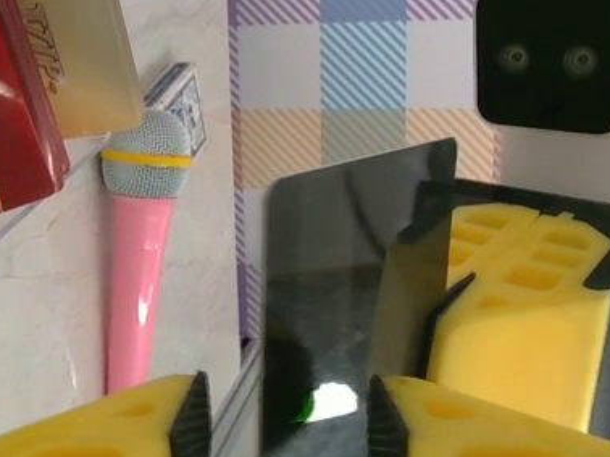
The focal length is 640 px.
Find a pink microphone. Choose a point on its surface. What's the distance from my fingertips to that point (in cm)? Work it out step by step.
Where the fingertips would meet: at (289, 408), depth ≈ 9.3 cm
Pink microphone: at (144, 159), depth ≈ 34.7 cm
Ahead = object depth − fingertip depth = 34.7 − 9.3 = 25.4 cm
Right of the fingertips ≈ -7.7 cm
Down from the fingertips ≈ -4.0 cm
Straight-line distance = √(ahead² + right² + down²) = √(25.4² + (-7.7)² + (-4.0)²) = 26.8 cm
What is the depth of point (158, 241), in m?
0.37
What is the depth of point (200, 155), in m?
0.54
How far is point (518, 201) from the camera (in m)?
0.18
